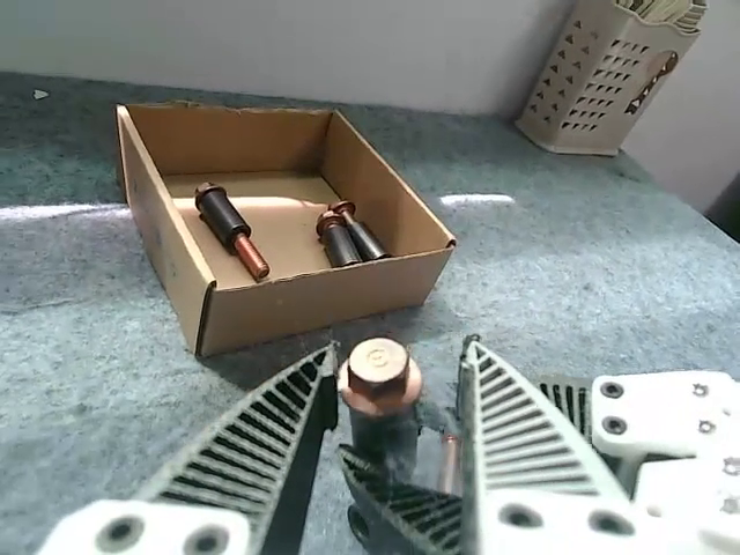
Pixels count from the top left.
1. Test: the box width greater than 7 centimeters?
Yes
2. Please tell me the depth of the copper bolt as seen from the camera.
Roughly 12.0 centimeters
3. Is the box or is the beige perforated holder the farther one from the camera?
The beige perforated holder
